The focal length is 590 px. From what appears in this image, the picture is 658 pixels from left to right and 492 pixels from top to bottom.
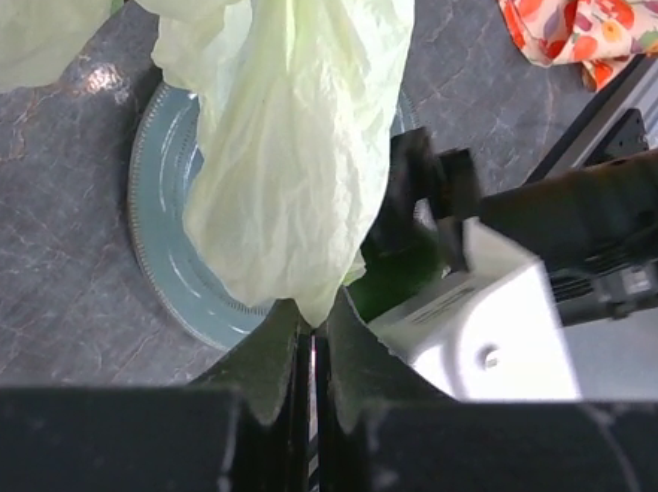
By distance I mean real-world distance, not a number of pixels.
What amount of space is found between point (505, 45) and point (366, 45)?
407mm

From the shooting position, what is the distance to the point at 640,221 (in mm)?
201

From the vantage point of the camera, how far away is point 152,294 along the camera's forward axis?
34.7cm

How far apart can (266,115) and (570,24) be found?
47.4cm

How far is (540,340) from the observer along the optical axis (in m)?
0.157

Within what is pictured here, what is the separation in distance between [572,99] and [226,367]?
56.9 cm

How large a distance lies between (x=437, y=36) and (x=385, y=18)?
0.336 metres

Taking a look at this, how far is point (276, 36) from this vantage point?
0.425 feet

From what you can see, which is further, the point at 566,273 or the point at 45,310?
the point at 45,310

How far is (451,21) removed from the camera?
44.8cm

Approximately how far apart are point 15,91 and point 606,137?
1.833ft

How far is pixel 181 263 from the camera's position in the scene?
1.113ft

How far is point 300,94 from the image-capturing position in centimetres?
12.8

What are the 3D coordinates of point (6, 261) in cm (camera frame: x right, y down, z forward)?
(-16.4, 0.8, 29.4)

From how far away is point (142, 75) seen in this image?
0.315 m

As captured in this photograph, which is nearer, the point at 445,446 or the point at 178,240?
the point at 445,446

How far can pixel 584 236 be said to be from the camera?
0.676 feet

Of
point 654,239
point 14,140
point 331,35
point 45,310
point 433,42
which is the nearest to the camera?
point 331,35

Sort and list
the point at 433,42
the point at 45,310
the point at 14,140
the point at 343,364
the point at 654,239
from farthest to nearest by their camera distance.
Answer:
1. the point at 433,42
2. the point at 45,310
3. the point at 14,140
4. the point at 654,239
5. the point at 343,364

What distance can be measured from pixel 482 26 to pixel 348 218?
40.3cm

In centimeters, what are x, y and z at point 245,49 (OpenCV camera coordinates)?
(-1.9, -4.6, 13.3)

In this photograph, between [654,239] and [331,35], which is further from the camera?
[654,239]

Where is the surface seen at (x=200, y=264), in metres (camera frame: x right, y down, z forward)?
(-0.077, 0.011, 0.351)
